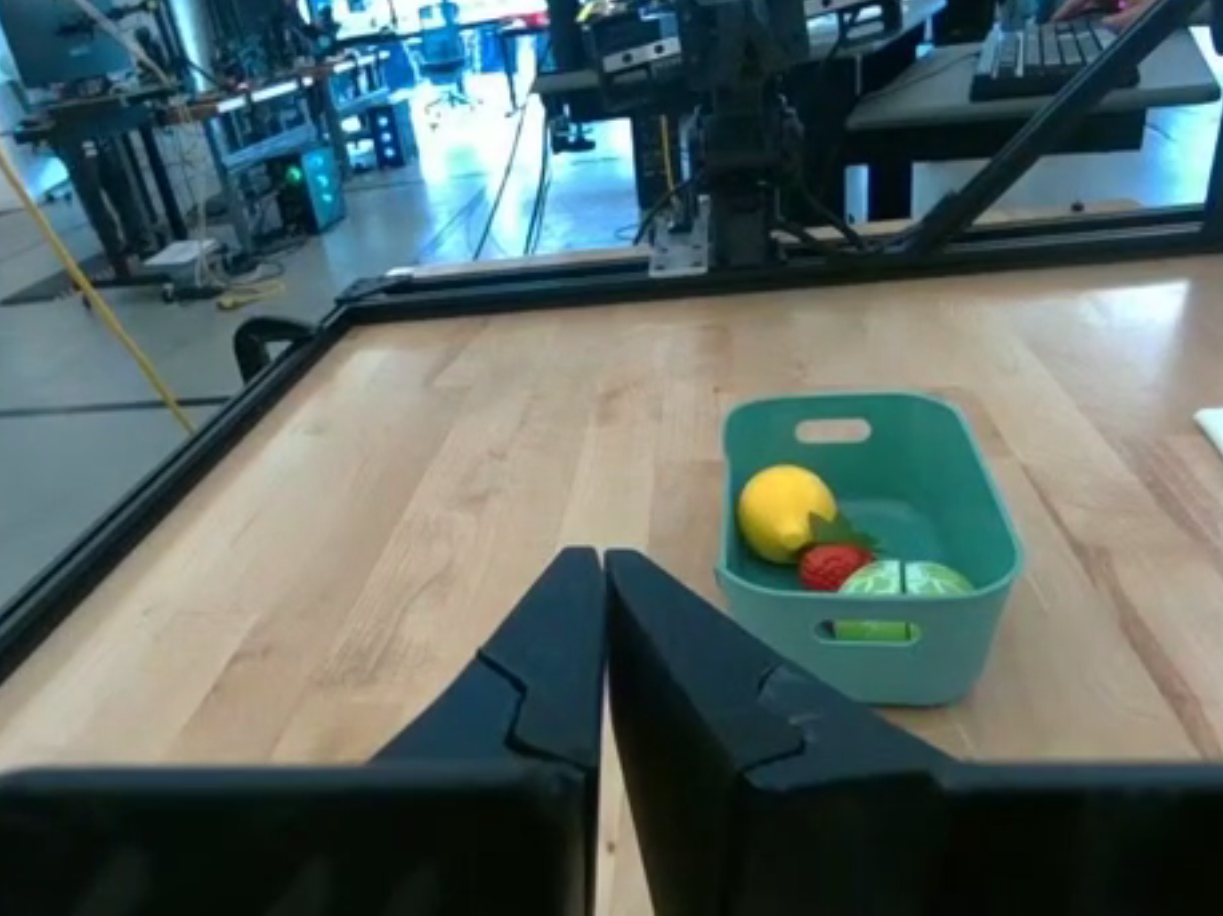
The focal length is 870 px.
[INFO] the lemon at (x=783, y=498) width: 1.4 in
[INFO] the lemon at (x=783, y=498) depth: 14.6 in
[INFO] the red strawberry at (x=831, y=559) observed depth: 13.5 in
